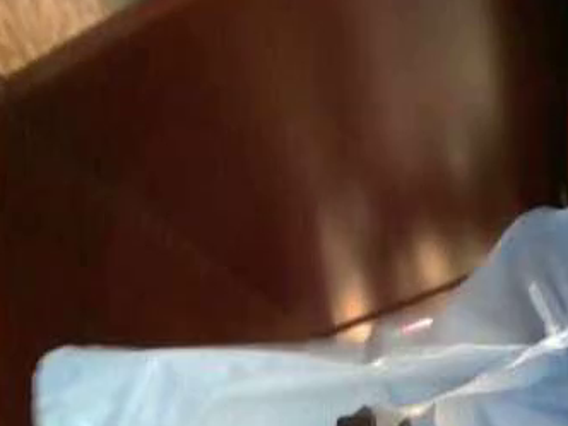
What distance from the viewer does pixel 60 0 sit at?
89.7 centimetres

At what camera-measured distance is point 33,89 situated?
0.61 meters

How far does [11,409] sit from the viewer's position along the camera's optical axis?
0.51 m

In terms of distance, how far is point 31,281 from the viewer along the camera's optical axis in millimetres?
560

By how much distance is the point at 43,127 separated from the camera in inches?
24.04

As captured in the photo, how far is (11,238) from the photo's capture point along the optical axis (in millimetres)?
570

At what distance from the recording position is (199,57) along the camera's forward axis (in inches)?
22.17

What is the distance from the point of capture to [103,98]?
592 millimetres

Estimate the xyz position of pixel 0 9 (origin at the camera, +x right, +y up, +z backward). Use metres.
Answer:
(-0.365, 0.198, -0.776)

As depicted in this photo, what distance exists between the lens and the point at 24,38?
31.63 inches
